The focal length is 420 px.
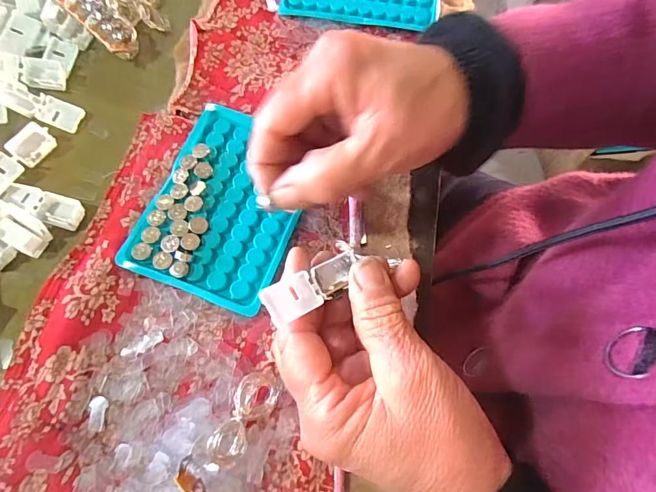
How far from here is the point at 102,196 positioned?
28.7 cm

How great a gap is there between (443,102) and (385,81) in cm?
2.9

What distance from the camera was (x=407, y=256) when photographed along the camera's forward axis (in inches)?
11.15

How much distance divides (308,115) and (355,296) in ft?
0.300

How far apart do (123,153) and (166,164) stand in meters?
0.038

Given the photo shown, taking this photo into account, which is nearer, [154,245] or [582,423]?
[582,423]

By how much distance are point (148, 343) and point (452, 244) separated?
0.278 meters

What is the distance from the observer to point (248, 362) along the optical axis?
0.815ft

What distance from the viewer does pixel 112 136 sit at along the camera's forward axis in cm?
30.8

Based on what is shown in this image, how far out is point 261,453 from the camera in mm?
230

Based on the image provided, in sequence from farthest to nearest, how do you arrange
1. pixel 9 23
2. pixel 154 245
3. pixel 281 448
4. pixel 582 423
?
1. pixel 9 23
2. pixel 154 245
3. pixel 281 448
4. pixel 582 423

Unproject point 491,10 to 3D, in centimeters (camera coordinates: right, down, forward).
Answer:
(55.7, -80.1, 143.4)

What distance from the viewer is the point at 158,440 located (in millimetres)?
226

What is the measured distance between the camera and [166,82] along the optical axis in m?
0.324

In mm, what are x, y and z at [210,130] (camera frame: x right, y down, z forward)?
(-84, -82, 300)

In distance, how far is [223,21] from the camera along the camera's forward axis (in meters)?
0.340

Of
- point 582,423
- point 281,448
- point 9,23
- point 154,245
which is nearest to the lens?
point 582,423

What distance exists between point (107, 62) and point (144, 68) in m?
0.029

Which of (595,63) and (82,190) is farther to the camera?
(82,190)

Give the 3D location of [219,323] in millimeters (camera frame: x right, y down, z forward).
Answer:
(-66, 47, 255)

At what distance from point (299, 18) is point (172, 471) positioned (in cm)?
33.6

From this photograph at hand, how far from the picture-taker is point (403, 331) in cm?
19.3

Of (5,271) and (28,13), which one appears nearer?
(5,271)
